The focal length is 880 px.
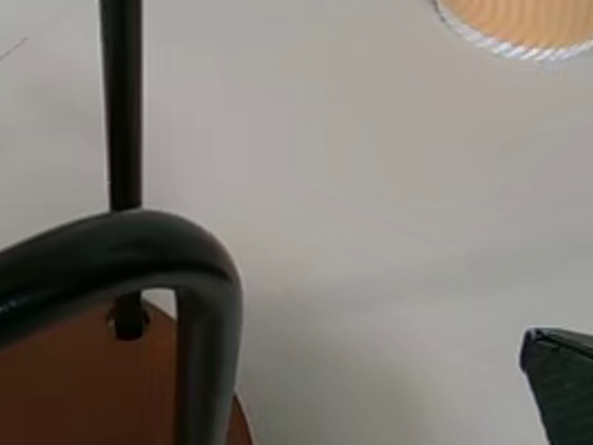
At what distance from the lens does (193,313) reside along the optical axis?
3.12 inches

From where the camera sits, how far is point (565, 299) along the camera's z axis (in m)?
0.224

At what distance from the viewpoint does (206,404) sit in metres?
0.097

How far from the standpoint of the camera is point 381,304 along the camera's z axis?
215mm

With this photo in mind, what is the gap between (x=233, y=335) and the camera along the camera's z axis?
0.086 metres

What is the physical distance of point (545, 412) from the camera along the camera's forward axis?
0.339ft

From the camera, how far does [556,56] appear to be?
0.936 feet

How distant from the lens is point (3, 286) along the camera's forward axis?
0.056m

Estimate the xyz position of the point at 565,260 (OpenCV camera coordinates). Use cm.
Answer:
(6.6, 1.0, 23.4)

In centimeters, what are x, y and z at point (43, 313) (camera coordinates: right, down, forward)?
(-1.8, 0.6, 5.9)

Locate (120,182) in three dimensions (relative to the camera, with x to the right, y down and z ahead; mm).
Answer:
(-31, -7, 151)

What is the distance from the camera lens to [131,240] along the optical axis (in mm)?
64
